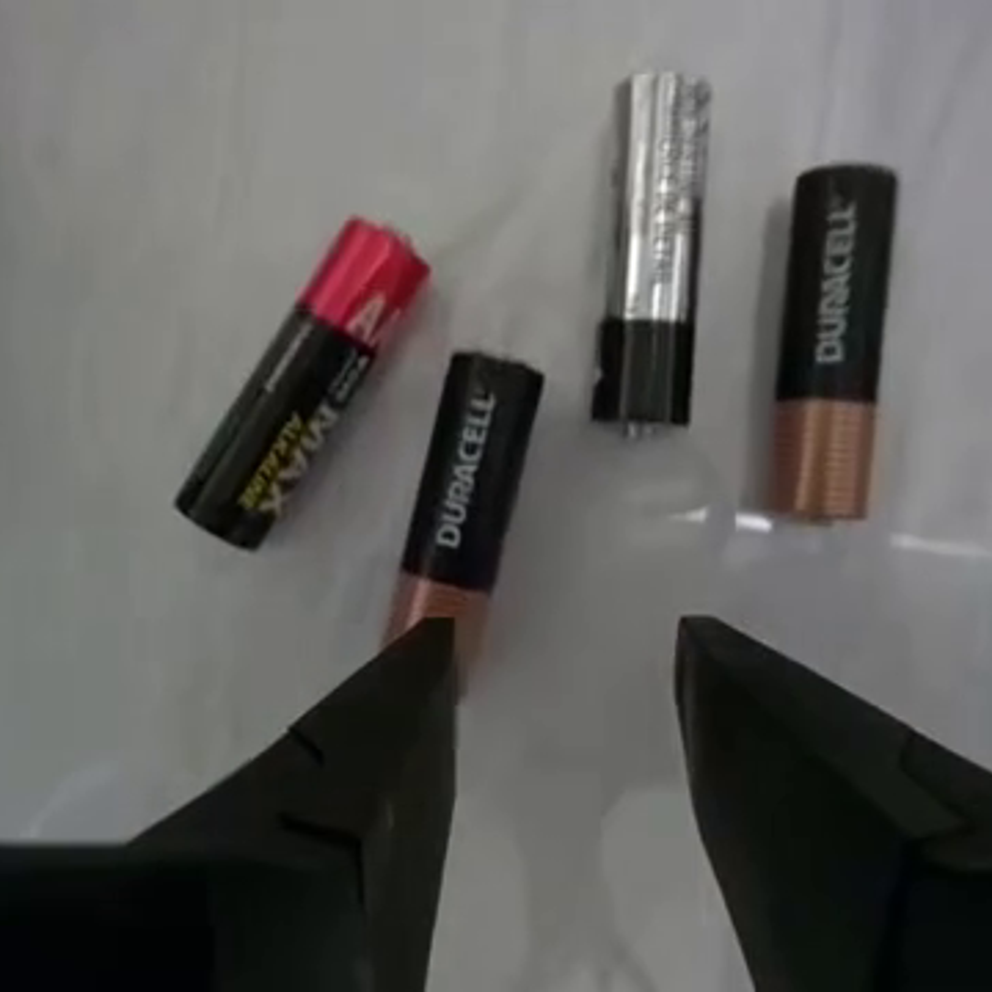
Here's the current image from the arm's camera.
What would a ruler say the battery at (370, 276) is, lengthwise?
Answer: 4.9 cm
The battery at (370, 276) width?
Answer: 1.3 cm
